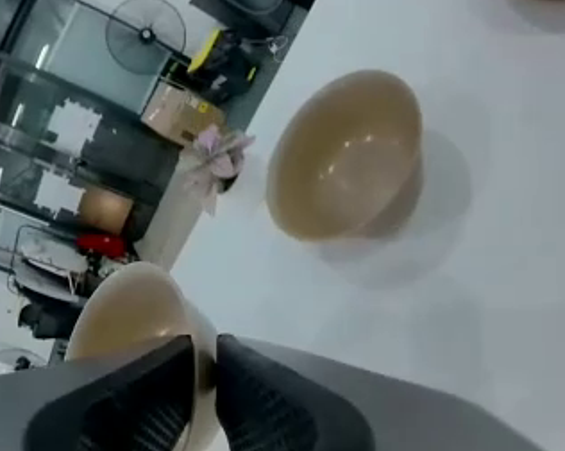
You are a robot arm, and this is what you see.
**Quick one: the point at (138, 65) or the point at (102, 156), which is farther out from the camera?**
The point at (102, 156).

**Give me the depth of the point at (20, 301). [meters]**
2.52 meters.

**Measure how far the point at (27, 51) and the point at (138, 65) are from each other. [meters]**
1.39 meters.

